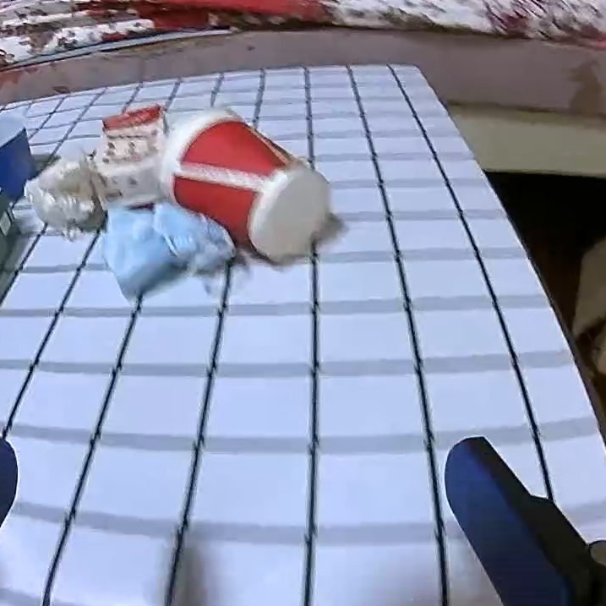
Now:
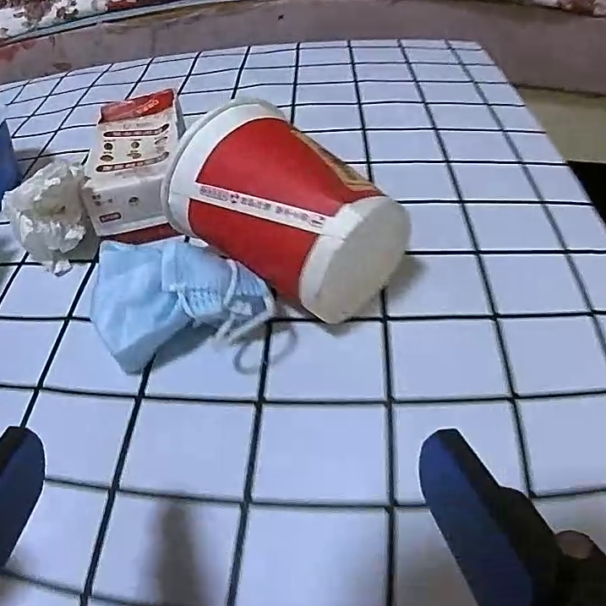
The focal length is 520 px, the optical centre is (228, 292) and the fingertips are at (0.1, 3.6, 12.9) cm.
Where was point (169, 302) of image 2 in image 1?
[159, 243]
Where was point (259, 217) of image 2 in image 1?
[221, 183]
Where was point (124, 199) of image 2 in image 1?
[125, 181]
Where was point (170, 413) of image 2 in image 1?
[157, 323]
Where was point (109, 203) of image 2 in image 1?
[114, 184]
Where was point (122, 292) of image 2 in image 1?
[125, 239]
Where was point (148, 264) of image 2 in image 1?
[143, 220]
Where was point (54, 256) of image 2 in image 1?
[69, 225]
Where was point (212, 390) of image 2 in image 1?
[188, 302]
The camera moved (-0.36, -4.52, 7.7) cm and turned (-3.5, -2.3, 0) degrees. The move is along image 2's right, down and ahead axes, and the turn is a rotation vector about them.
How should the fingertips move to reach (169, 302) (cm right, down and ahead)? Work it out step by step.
Same point in image 1: (159, 243)
Lens distortion: small
Without the rotation = (159, 243) rotated by (3.5, 2.3, 0) degrees = (180, 211)
Shift in y = 211 - 302 = -91 px
Pixels from centre = 211 - 292 = -81 px
Depth = (focal length · move down - pixels from centre · move ahead) / shift = (520 · (-4.52) - (-81) · 7.7) / (-91) = (-2350.4 - (-623.7)) / (-91) = -1726.7 / (-91) = 19.0 cm
Right of the camera = (x - centre x) · depth / focal length = (169 - 228) · 19.0 / 520 = -2.2 cm
Down from the camera = (y - centre y) · depth / focal length = (302 - 292) · 19.0 / 520 = 0.4 cm
From the fingertips = (right, down, depth) - fingertips = (-2.2, 0.4, 19.0) - (0.1, 3.6, 12.9) = (-2.3, -3.2, 6.1) cm
Between the fingers? no
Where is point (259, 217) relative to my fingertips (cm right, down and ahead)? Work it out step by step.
Same point in image 1: (221, 183)
Lens distortion: small
Without the rotation = (221, 183) rotated by (3.5, 2.3, 0) degrees = (242, 149)
Shift in y = 149 - 217 = -68 px
Pixels from centre = 149 - 292 = -143 px
Depth = (focal length · move down - pixels from centre · move ahead) / shift = (520 · (-4.52) - (-143) · 7.7) / (-68) = (-2350.4 - (-1101.1)) / (-68) = -1249.3 / (-68) = 18.4 cm
Right of the camera = (x - centre x) · depth / focal length = (259 - 228) · 18.4 / 520 = 1.1 cm
Down from the camera = (y - centre y) · depth / focal length = (217 - 292) · 18.4 / 520 = -2.7 cm
From the fingertips = (right, down, depth) - fingertips = (1.1, -2.7, 18.4) - (0.1, 3.6, 12.9) = (1.0, -6.3, 5.5) cm
Between the fingers? no
